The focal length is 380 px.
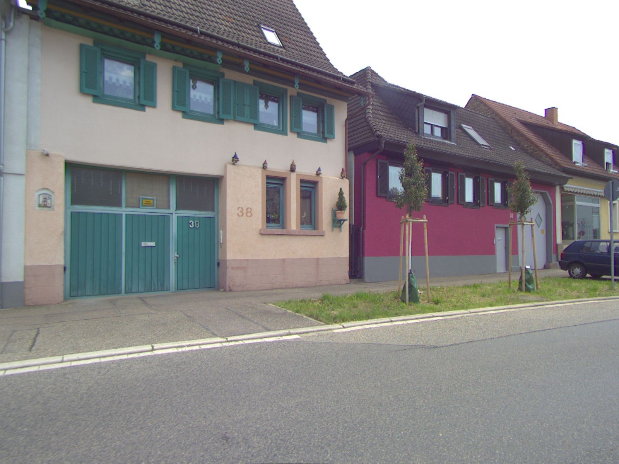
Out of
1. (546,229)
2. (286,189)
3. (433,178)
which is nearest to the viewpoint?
(286,189)

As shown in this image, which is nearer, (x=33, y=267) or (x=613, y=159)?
(x=33, y=267)

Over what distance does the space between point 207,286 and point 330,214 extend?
4273 millimetres

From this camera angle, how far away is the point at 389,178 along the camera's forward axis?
52.1 ft

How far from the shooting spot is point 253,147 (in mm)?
10577

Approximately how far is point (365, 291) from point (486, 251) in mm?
9709

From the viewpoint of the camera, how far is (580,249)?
46.6 feet

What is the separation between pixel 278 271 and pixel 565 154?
61.7 ft

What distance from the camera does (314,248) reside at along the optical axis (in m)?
11.5

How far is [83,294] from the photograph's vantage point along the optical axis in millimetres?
8339

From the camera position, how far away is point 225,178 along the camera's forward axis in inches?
391

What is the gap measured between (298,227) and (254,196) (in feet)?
5.37

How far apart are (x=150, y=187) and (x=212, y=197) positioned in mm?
1628

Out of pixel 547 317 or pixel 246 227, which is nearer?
pixel 547 317

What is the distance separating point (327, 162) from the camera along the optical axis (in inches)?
477

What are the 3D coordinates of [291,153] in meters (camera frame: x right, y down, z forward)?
(-0.55, -2.25, 11.32)

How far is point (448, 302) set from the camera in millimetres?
8371

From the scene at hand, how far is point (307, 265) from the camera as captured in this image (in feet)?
37.1

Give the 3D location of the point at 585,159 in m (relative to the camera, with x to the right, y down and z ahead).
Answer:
(16.11, -4.05, 23.06)

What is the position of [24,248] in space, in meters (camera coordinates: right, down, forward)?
(-5.75, 0.31, 7.42)

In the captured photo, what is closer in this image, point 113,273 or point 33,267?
point 33,267

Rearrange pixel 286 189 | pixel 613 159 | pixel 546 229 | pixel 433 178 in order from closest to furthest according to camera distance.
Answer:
pixel 286 189
pixel 433 178
pixel 546 229
pixel 613 159

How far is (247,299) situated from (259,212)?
2971 millimetres
